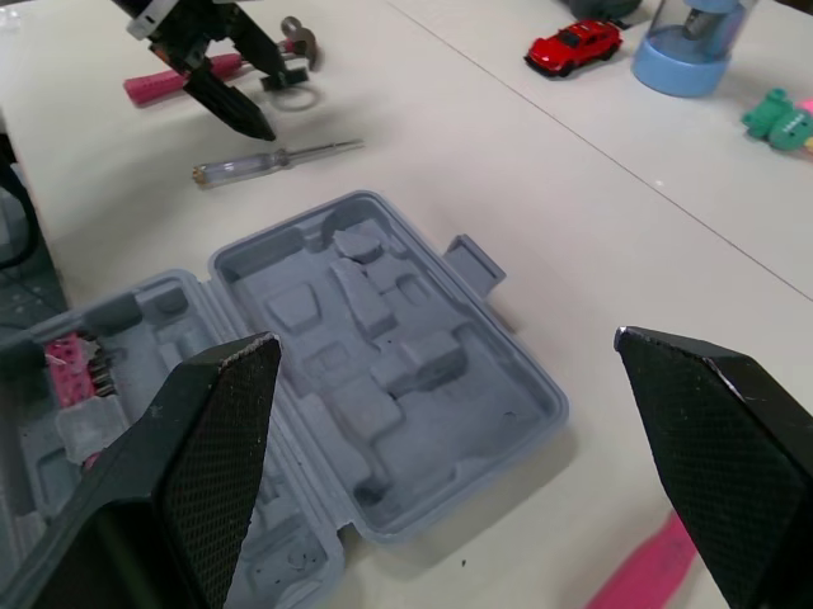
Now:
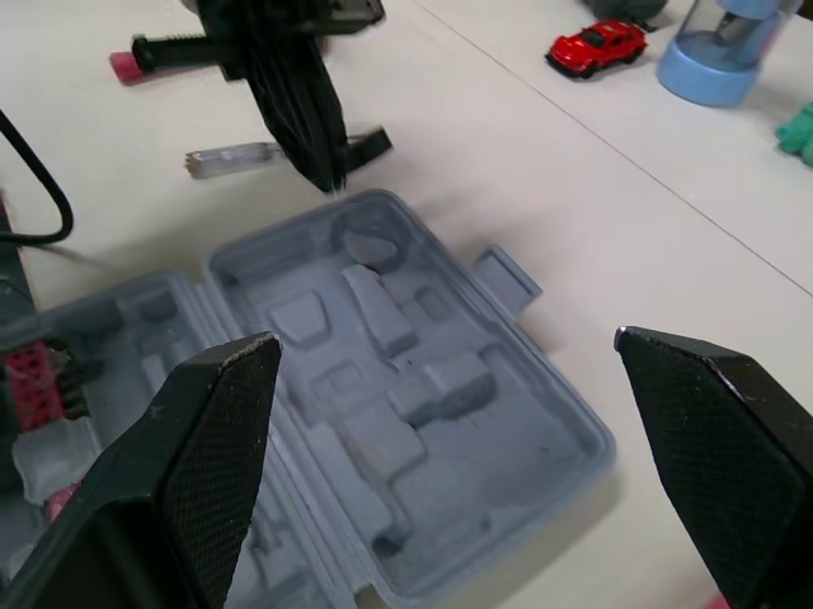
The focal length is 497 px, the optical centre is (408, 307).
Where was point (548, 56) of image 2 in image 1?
[526, 58]
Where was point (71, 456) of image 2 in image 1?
[103, 426]
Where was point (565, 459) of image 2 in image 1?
[526, 420]
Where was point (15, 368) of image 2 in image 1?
[54, 356]
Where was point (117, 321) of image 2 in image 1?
[137, 314]
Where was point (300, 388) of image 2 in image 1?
[293, 367]
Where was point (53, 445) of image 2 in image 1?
[87, 418]
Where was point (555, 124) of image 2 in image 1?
[532, 122]
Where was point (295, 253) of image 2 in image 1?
[290, 250]
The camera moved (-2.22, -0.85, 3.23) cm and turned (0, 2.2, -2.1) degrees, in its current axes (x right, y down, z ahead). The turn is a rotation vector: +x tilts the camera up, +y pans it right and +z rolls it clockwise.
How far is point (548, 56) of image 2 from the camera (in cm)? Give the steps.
In image 1: (526, 58)
Lens distortion: small
With the camera's turn undone = (526, 58) rotated by (0, -2.2, 2.1) degrees = (515, 64)
Parallax in x = 515 − 548 = -33 px
Pixels from centre = 515 − 408 = 107 px
Depth = (focal length × move right − pixels from centre × move ahead) ÷ parallax = (497 × (-2.22) − 107 × 3.23) ÷ (-33) = (-1103.34 − 345.61) ÷ (-33) = -1448.95 ÷ (-33) = 43.9 cm
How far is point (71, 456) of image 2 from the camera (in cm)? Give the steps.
In image 1: (103, 426)
Lens distortion: small
With the camera's turn undone = (103, 426) rotated by (0, -2.2, 2.1) degrees = (72, 417)
Parallax in y = 417 − 456 = -39 px
Pixels from centre = 417 − 307 = 110 px
Depth = (focal length × move down − pixels from centre × move ahead) ÷ parallax = (497 × (-0.85) − 110 × 3.23) ÷ (-39) = (-422.45 − 355.3) ÷ (-39) = -777.75 ÷ (-39) = 19.9 cm
